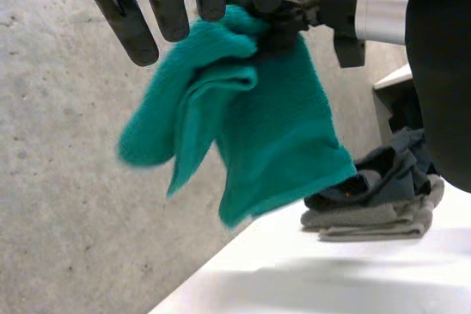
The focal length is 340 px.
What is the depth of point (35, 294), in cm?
51.2
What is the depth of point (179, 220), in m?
0.730
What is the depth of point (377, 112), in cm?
173.9
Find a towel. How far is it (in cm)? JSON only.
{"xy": [401, 219], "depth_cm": 55.9}
